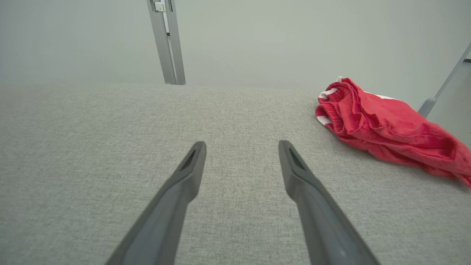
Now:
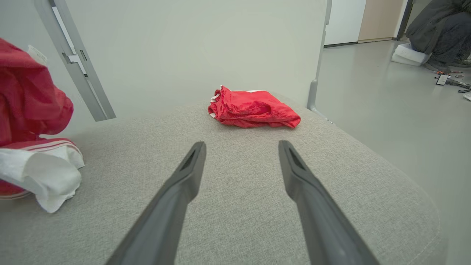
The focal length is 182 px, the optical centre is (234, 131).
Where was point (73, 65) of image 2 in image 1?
[157, 14]
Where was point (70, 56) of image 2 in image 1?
[157, 3]
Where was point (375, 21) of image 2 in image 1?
out of view
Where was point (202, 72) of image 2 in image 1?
[293, 53]
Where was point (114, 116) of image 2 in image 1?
[184, 82]
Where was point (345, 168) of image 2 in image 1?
out of view
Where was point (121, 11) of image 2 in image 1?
out of view
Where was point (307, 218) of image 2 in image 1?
on the gripper
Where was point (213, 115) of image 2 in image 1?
[323, 121]
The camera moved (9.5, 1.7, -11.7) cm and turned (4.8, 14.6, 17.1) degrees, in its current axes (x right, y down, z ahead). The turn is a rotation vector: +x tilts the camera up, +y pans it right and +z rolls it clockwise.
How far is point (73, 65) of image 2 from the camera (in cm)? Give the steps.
Match in image 1: (157, 14)
Lens distortion: too large to triangulate
Depth ≈ 59.0 cm
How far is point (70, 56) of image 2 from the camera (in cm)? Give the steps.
Match in image 1: (157, 3)
Lens distortion: too large to triangulate
Depth ≈ 57.7 cm
